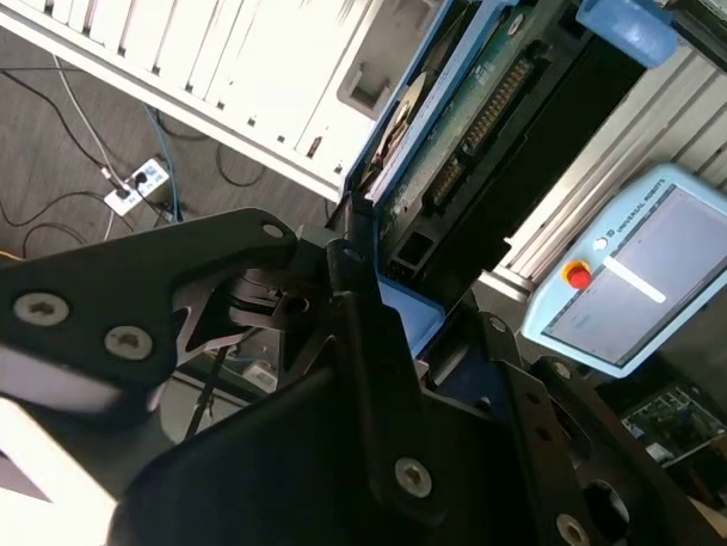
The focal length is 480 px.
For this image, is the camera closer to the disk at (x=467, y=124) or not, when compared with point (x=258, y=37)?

Yes.

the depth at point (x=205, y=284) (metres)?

About 0.092 m.

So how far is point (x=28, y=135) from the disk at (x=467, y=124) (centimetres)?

About 173.1 cm.

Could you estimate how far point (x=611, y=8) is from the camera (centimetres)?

About 9.3 cm.

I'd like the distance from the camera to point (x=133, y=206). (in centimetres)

About 152.7 cm.

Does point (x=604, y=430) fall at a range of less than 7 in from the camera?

Yes.

